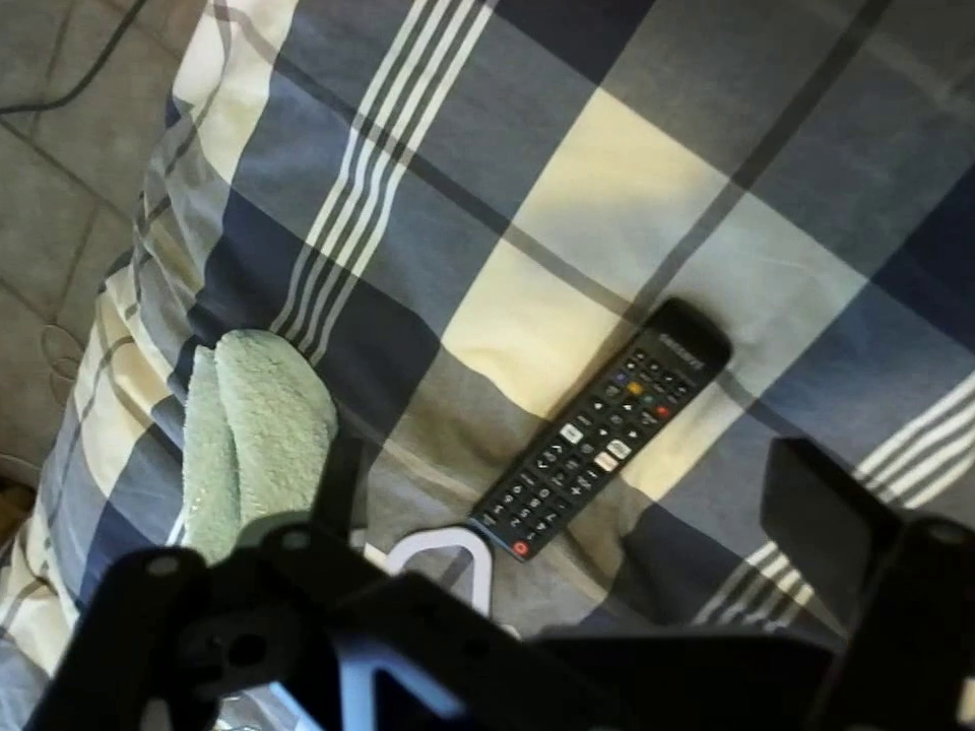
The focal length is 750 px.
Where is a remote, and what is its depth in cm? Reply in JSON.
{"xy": [607, 433], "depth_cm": 38.4}
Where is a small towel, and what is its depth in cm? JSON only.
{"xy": [271, 427], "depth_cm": 43.5}
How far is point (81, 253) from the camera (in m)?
1.415
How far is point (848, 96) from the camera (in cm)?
32.2
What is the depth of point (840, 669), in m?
0.078
